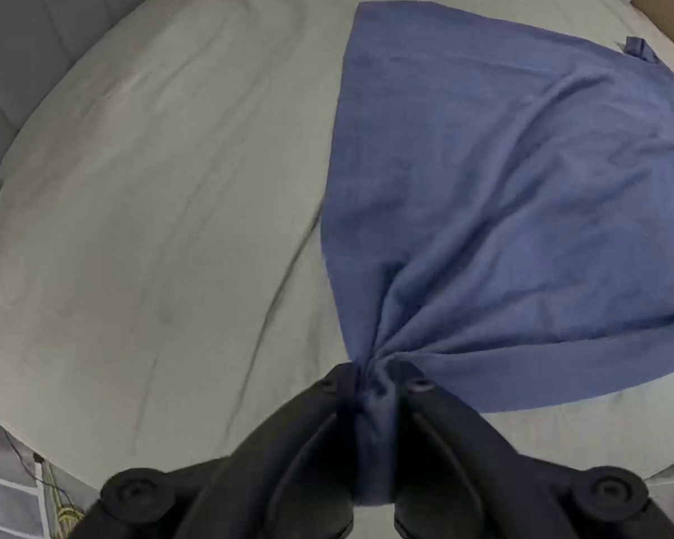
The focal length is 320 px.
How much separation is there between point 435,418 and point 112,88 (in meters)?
0.451

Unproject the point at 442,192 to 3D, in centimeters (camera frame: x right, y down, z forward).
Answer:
(6.9, -5.0, 19.8)

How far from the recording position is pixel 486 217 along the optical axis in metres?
0.186

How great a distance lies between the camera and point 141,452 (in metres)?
0.150

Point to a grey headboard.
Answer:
[8, 37]

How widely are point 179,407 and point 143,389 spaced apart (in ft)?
0.090

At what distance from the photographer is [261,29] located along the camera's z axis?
305 millimetres

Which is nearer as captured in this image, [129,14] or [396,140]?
[396,140]

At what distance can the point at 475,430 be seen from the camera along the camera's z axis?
66mm

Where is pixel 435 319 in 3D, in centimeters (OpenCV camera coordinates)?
(5.2, 2.7, 16.3)

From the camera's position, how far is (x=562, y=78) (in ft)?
0.765

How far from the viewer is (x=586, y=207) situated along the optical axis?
18.0 cm

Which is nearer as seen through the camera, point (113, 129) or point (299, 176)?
point (299, 176)

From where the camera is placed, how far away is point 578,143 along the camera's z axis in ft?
0.652

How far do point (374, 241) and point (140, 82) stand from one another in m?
0.334

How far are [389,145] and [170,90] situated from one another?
9.32 inches

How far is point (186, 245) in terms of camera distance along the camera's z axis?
0.640 feet
